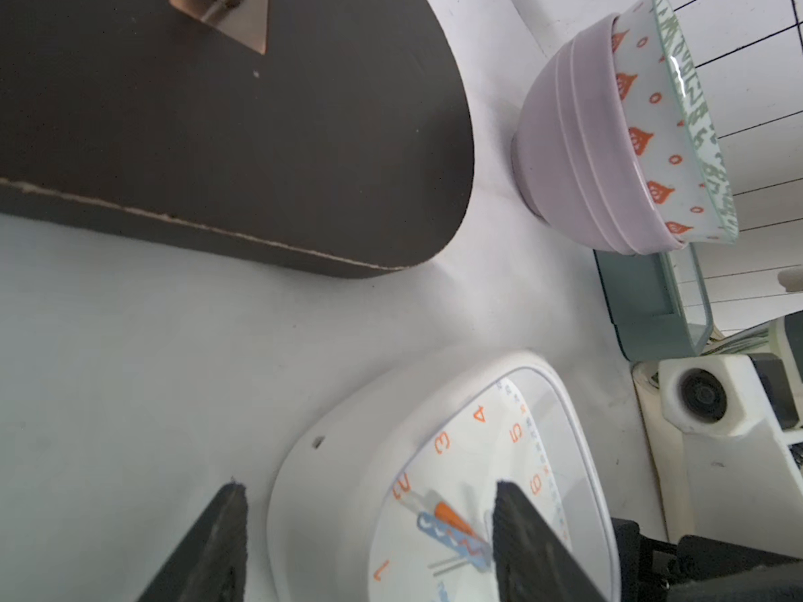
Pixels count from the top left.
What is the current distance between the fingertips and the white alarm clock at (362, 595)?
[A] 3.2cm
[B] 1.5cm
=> [B] 1.5cm
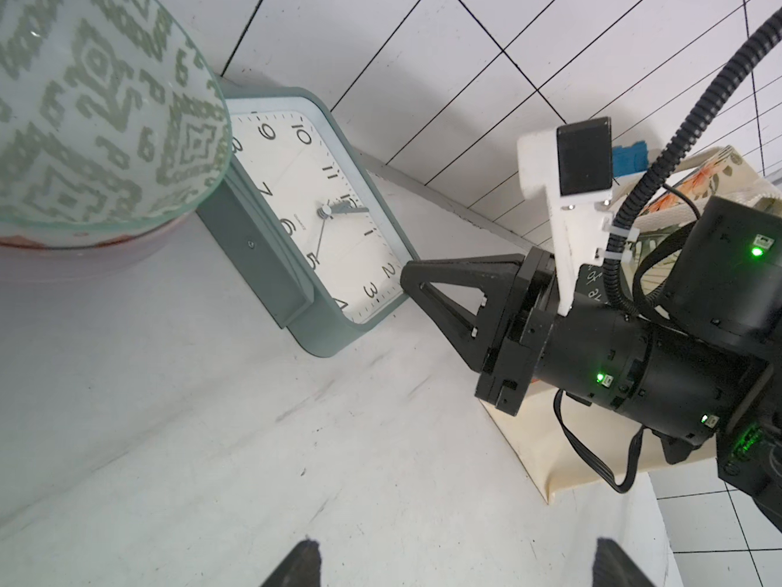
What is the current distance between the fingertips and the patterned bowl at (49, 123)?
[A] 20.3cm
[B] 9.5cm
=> [A] 20.3cm
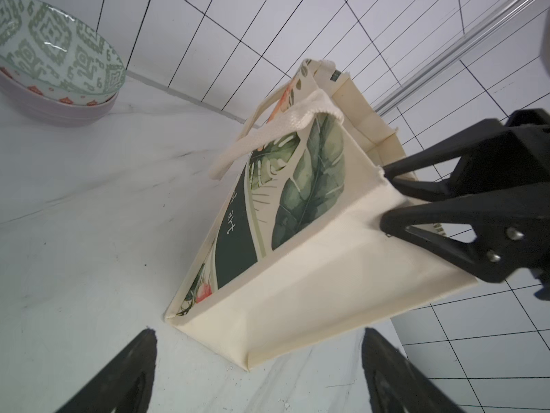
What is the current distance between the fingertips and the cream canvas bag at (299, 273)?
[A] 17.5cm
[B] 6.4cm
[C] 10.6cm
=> [C] 10.6cm
